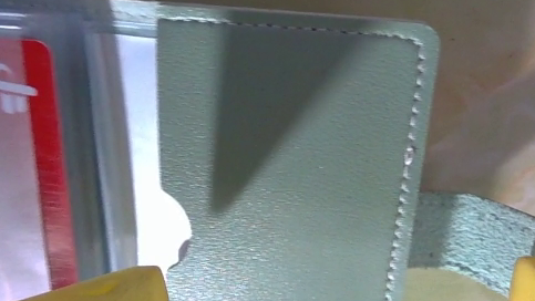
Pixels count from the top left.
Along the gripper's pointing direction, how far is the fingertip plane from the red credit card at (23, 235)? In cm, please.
Along the gripper's pointing direction, the red credit card at (23, 235) lies ahead of the fingertips by 0.8 centimeters.
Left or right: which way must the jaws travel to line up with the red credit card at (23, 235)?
The red credit card at (23, 235) lies to the gripper's left.
